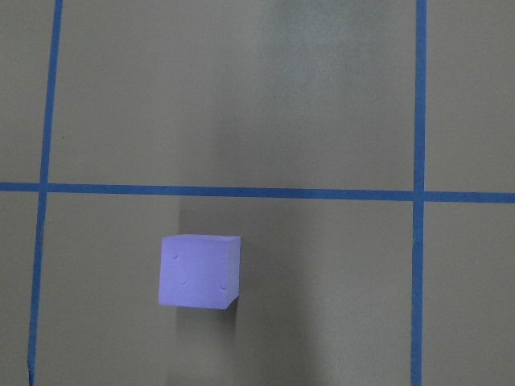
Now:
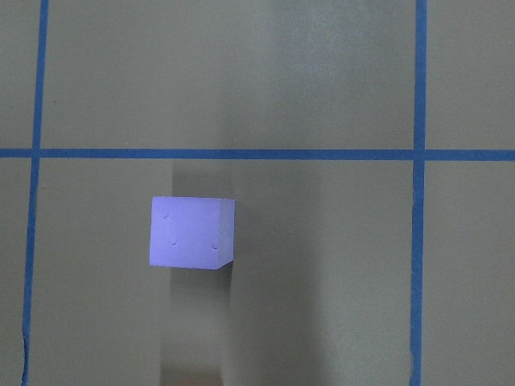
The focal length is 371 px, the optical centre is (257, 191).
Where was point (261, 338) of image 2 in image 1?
[266, 373]
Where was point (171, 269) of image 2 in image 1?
[179, 307]
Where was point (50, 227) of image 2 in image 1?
[56, 261]
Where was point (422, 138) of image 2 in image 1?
[421, 180]
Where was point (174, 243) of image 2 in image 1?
[183, 283]
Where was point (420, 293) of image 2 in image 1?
[420, 330]
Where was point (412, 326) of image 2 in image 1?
[412, 362]
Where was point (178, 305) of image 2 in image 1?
[183, 340]
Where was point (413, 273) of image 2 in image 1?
[413, 310]
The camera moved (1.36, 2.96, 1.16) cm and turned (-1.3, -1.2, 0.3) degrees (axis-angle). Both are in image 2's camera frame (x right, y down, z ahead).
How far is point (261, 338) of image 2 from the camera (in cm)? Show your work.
Same point in image 1: (266, 373)
Lens distortion: small
Corrected for the turn = (266, 373) rotated by (1.3, 1.2, -0.3) degrees = (275, 363)
Parallax in y = 363 − 338 = 25 px
Pixels from centre = 363 − 191 = 172 px
Depth = (focal length × move down − pixels from centre × move ahead) ÷ parallax = (371 × 2.96 − 172 × 1.16) ÷ 25 = (1098.16 − 199.52) ÷ 25 = 898.64 ÷ 25 = 35.9 cm
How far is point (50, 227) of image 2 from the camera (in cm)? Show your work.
Same point in image 1: (56, 261)
Lens distortion: small
Corrected for the turn = (56, 261) rotated by (1.3, 1.2, -0.3) degrees = (67, 253)
Parallax in y = 253 − 227 = 26 px
Pixels from centre = 253 − 191 = 62 px
Depth = (focal length × move down − pixels from centre × move ahead) ÷ parallax = (371 × 2.96 − 62 × 1.16) ÷ 26 = (1098.16 − 71.92) ÷ 26 = 1026.24 ÷ 26 = 39.5 cm
